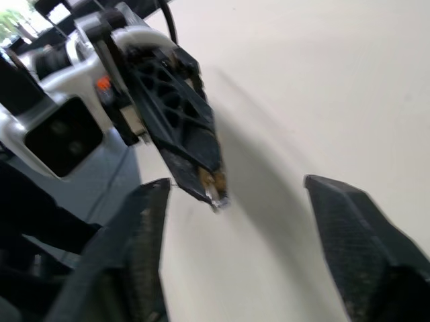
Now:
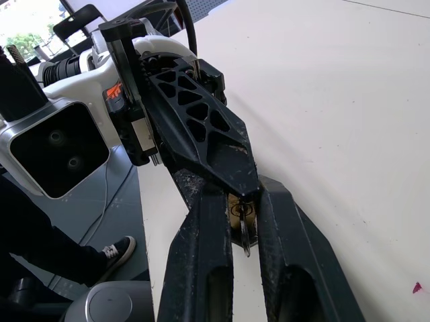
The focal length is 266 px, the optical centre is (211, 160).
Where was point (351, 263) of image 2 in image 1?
hidden
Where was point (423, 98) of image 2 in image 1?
[391, 67]
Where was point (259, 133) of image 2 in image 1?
[243, 108]
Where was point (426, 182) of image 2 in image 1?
[387, 145]
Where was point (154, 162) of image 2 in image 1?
[144, 140]
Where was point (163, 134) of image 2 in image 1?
[149, 122]
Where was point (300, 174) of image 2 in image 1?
[280, 144]
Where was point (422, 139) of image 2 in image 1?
[387, 107]
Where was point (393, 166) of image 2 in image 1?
[361, 132]
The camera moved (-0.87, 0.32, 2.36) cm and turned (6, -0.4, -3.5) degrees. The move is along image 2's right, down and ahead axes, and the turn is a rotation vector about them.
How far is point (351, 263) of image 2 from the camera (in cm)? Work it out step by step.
Match in image 1: hidden, so can't triangulate
Depth ≈ 16.4 cm
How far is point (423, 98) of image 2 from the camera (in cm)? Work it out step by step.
Match in image 1: (391, 67)
Lens distortion: small
Without the rotation = (391, 67) rotated by (-6, 0.4, 3.5) degrees = (393, 108)
Disparity in x = 393 - 423 = -30 px
Pixels from centre = 393 - 211 = 182 px
Depth = (focal length × move right - pixels from centre × move ahead) / disparity = (266 × (-0.87) - 182 × 2.36) / (-30) = (-231.42 - 429.52) / (-30) = -660.94 / (-30) = 22.0 cm
